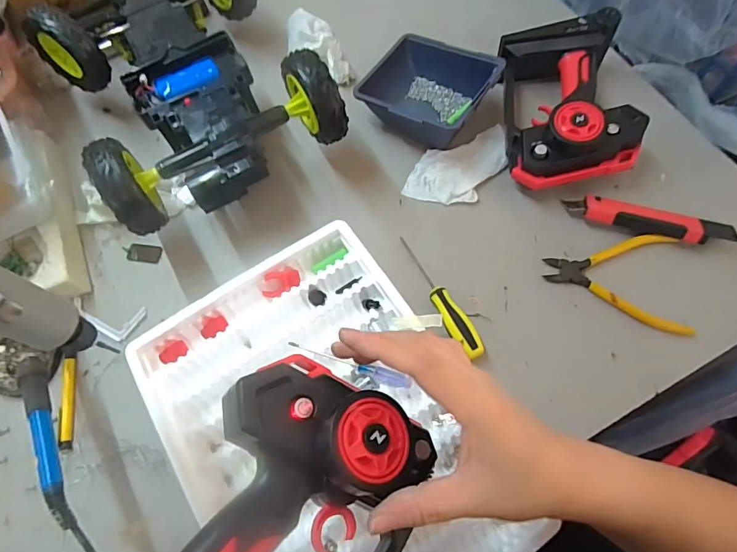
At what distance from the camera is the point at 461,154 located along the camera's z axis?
53.8cm

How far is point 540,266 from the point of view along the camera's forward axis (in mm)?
487

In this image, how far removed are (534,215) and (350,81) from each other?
29.3 cm

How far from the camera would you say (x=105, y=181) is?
40.7 cm

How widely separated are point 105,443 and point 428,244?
1.274 feet

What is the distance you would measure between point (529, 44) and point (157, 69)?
0.430m

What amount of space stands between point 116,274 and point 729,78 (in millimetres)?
741

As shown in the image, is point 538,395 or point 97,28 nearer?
point 538,395

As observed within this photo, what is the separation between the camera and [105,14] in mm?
552

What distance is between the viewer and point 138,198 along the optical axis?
42.4 centimetres

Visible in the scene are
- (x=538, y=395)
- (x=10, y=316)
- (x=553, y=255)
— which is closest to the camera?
(x=10, y=316)

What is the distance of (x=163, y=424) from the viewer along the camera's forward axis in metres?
0.417

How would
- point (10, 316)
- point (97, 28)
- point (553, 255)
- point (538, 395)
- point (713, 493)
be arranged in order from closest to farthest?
point (10, 316), point (713, 493), point (538, 395), point (553, 255), point (97, 28)

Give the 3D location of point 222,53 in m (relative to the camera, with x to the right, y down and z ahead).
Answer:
(-0.169, -0.260, 0.529)

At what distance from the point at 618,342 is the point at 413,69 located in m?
0.408

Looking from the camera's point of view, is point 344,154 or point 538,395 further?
point 344,154

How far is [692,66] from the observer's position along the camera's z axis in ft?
1.802

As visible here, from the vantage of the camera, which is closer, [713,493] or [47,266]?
[713,493]

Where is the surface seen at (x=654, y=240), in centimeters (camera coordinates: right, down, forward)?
(30.9, -3.8, 48.3)

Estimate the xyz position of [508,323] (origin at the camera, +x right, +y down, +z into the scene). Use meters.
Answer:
(0.145, 0.049, 0.466)

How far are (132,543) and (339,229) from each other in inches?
13.93

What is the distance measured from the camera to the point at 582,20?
20.67 inches

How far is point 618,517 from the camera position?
24.6cm
